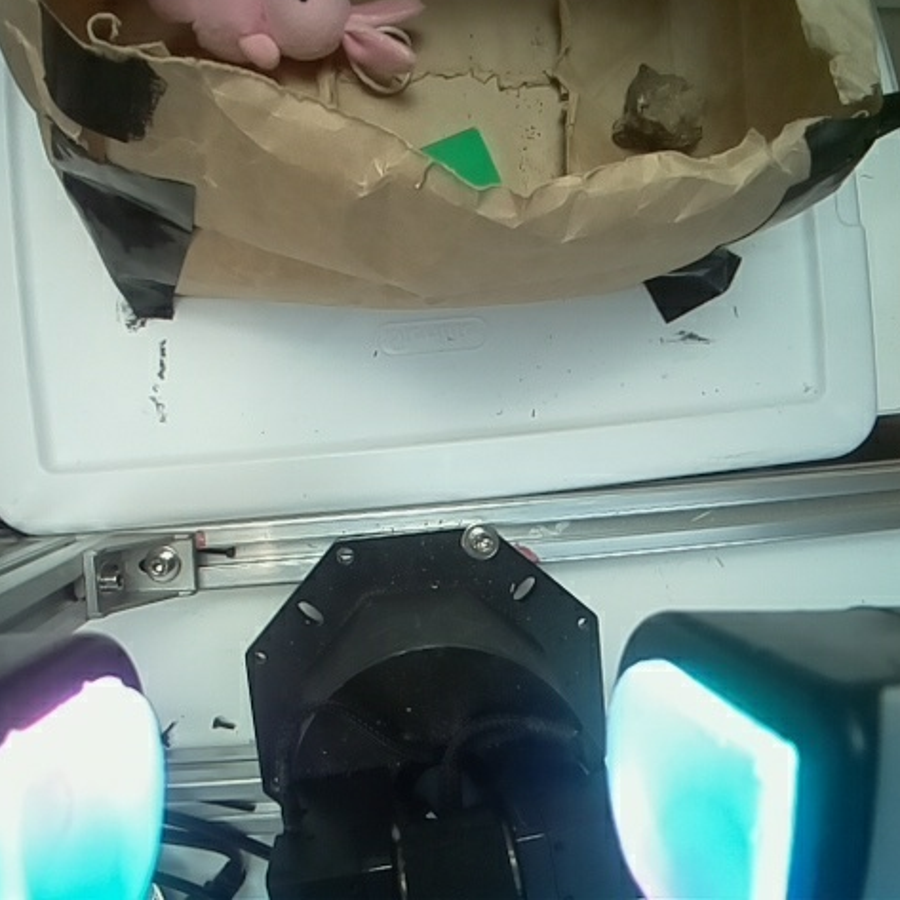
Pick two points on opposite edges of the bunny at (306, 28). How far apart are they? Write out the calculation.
Physical size ≈ 10.5 cm
Edge pixels: (164, 19), (407, 36)
Size in pixels = √((407 - 164)² + (36 - 19)²) = 244 px
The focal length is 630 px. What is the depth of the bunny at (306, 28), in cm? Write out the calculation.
Depth = focal length × physical size / size in pixels = 630 × 10.5 / 244 = 27.1 cm
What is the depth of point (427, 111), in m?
0.28
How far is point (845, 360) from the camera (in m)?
0.28
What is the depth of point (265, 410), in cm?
29.0
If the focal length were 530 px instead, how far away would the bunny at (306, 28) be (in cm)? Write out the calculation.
Depth = focal length × physical size / size in pixels = 530 × 10.5 / 244 = 22.8 cm
